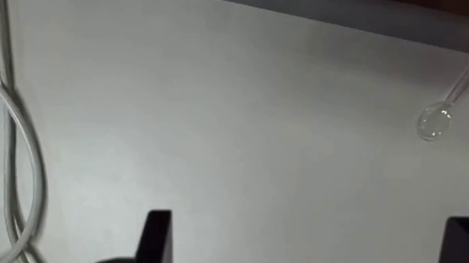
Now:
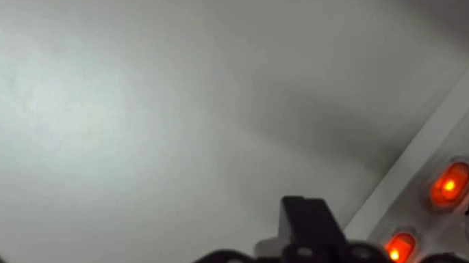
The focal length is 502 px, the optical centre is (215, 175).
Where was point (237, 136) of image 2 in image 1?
out of view
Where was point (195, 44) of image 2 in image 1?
[367, 225]
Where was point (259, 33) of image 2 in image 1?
[399, 208]
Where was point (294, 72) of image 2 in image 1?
[424, 222]
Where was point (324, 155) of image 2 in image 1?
hidden
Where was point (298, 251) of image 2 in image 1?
on the gripper
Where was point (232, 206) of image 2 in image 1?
out of view
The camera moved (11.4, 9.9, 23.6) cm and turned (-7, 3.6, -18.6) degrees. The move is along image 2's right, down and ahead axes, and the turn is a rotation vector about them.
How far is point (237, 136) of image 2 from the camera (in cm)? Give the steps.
Same point in image 1: out of view, so can't triangulate
Depth by eye ≈ 27.8 cm
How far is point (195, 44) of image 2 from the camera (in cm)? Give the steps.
Same point in image 1: (367, 225)
Lens distortion: small
With the camera's turn undone = (367, 225) rotated by (7, -3.6, 18.6) degrees = (319, 204)
Disparity in y = 204 − 44 = 160 px
Pixels from centre = 204 − 175 = 29 px
Depth = (focal length × move down − pixels from centre × move ahead) ÷ disparity = (502 × 9.9 − 29 × 23.6) ÷ 160 = (4969.8 − 684.4) ÷ 160 = 4285.4 ÷ 160 = 26.8 cm
